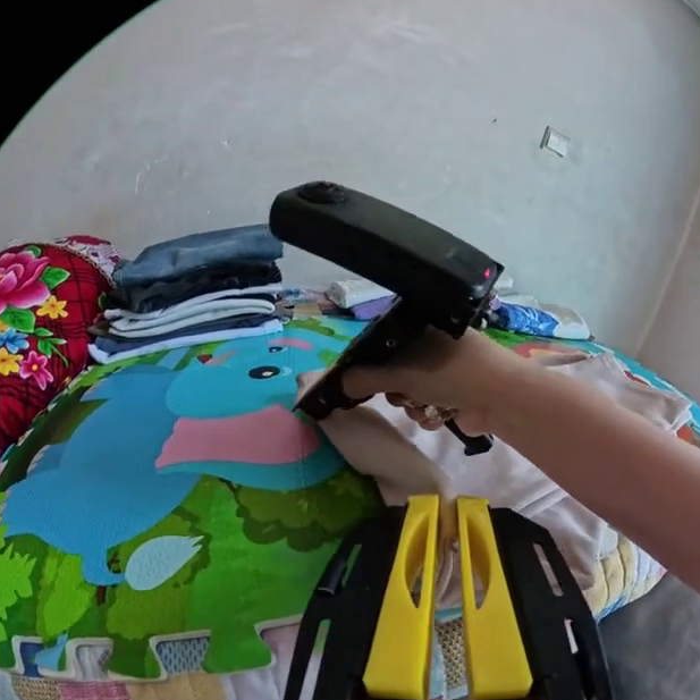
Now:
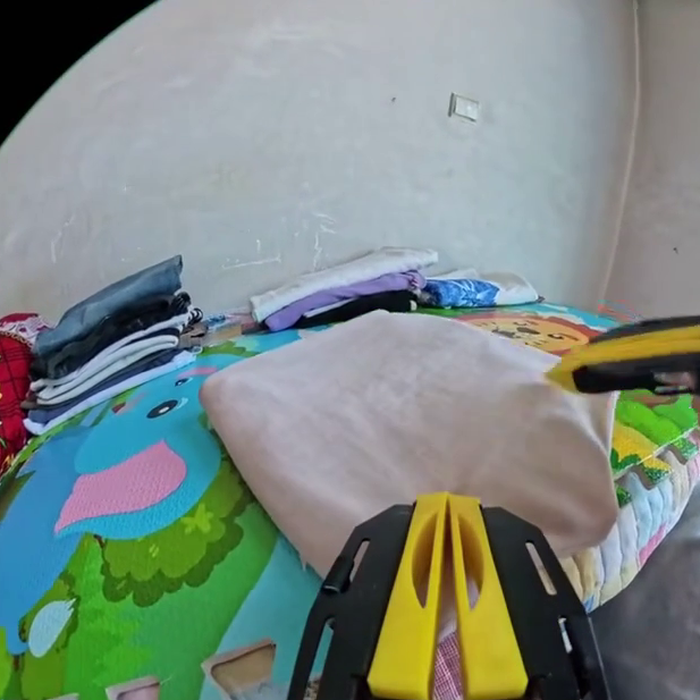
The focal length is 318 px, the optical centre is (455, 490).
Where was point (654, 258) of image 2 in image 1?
[696, 315]
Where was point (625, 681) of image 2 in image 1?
[627, 678]
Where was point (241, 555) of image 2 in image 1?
hidden
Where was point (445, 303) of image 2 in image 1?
[511, 327]
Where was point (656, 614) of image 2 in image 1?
[659, 626]
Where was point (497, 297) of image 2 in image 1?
[556, 330]
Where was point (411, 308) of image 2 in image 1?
[481, 325]
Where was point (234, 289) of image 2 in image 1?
[313, 268]
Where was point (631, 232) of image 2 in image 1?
[679, 286]
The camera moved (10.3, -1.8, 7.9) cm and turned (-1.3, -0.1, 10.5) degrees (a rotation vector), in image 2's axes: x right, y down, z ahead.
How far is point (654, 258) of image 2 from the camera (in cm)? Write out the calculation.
Match in image 1: (696, 315)
Lens distortion: too large to triangulate
Depth ≈ 123.8 cm
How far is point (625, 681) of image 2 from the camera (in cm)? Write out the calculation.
Match in image 1: (627, 678)
Lens distortion: too large to triangulate
Depth ≈ 35.6 cm
